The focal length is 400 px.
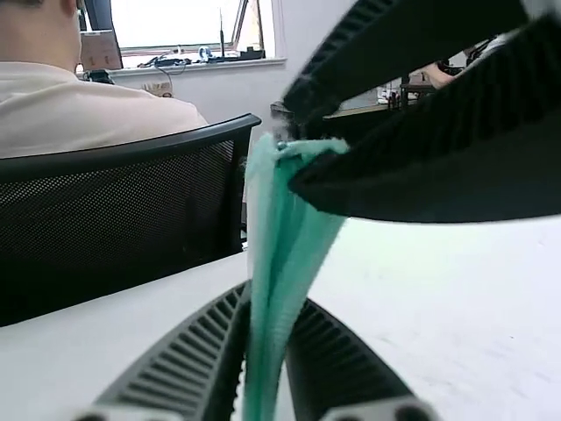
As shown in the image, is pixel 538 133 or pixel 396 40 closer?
pixel 538 133

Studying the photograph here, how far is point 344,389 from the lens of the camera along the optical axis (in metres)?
0.086

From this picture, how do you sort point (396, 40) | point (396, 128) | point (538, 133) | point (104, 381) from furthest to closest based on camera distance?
point (104, 381)
point (396, 40)
point (396, 128)
point (538, 133)

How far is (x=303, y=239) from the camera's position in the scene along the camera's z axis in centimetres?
10.8

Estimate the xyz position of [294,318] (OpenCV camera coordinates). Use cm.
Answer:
(0.7, 3.2, 11.1)

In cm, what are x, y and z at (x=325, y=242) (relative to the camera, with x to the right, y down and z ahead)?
(1.5, 1.0, 10.8)

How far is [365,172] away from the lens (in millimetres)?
82

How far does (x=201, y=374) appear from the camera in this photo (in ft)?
0.297

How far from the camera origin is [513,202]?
0.064 metres

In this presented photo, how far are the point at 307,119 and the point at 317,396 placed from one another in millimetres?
89

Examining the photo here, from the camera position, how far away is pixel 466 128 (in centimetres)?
6.5

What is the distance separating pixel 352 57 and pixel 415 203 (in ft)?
0.203

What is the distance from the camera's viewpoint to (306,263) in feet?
0.357

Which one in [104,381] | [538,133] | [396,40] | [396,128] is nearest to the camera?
[538,133]

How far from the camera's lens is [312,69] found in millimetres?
127

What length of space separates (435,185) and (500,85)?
1.9cm

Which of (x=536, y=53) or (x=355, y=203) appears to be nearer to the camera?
(x=536, y=53)

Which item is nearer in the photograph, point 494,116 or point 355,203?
point 494,116

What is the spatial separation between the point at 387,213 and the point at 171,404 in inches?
2.30

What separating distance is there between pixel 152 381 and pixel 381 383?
5.0 centimetres

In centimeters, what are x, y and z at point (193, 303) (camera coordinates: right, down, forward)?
(-6.8, 8.6, 34.8)

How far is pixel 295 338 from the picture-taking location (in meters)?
0.108

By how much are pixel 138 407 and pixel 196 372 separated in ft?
0.051
